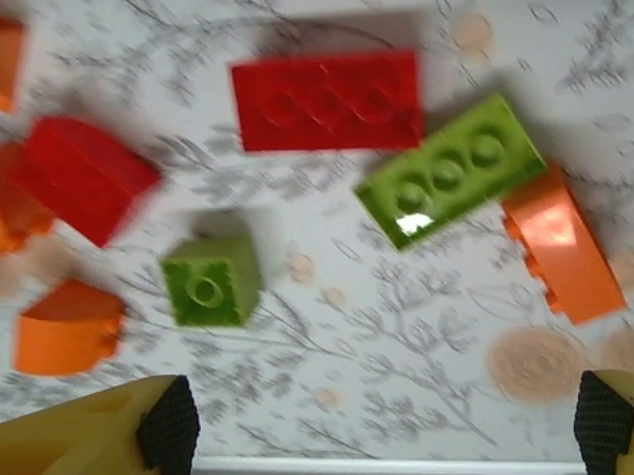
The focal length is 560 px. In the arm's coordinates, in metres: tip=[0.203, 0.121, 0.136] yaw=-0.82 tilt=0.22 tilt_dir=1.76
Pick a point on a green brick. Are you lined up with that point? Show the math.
Green brick: pixel (482, 155)
Going straight down, the gripper lands at: (441, 180)
Offset right in the image ≈ 0.015 m
Offset up in the image ≈ 0.010 m
Image right, in the arm's axes = (cos(yaw), sin(yaw)) = (cos(-0.82), sin(-0.82)) = (0.682, -0.731)
Image up, in the arm's axes = (-sin(yaw), cos(yaw)) = (0.731, 0.682)
Move = offset right * image right + offset up * image up = 0.015 * (0.682, -0.731) + 0.010 * (0.731, 0.682) = (0.018, -0.004) m
Goal = tip + move = (0.203, 0.121) + (0.018, -0.004) = (0.221, 0.117) m
Length of the move = sqrt(0.018^2 + (-0.004)^2) = 0.018 m
Lined up (within 0.02 m)? 0.018 < 0.02, so yes
